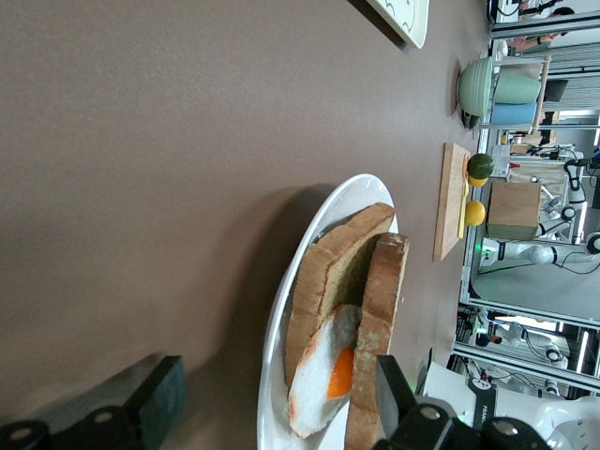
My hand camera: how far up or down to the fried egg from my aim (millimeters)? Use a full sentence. In the wrist camera image, the vertical offset of the fried egg from the gripper's pointing line is 37 mm down.
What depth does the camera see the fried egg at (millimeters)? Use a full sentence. The z-distance from the camera to the fried egg is 220 mm.
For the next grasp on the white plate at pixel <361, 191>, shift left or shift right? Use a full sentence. To center on the white plate at pixel <361, 191>, the arm must translate right.
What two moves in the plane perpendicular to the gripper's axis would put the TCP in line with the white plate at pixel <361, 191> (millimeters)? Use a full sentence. To center the white plate at pixel <361, 191> on the tool axis, the gripper moves 50 mm right and 80 mm up.
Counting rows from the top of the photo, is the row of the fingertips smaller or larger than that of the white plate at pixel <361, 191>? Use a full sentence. The row number is larger for the fingertips.
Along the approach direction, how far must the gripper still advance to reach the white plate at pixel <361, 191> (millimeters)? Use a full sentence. The fingertips would draw level with the white plate at pixel <361, 191> after a forward move of 90 mm.
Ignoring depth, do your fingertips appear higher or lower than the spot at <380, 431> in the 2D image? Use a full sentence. In the 2D image, the fingertips appear higher than the spot at <380, 431>.
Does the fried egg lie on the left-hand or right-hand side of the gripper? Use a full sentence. In the photo, the fried egg is found to the right of the gripper.
